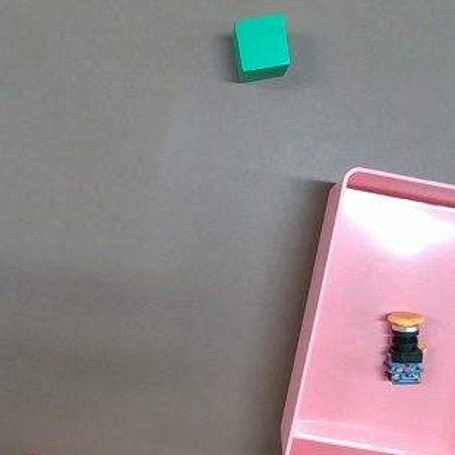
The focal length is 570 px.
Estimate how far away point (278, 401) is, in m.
0.675
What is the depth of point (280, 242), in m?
0.643
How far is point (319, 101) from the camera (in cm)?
61.6
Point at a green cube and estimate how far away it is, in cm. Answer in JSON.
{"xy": [262, 54], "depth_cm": 57.2}
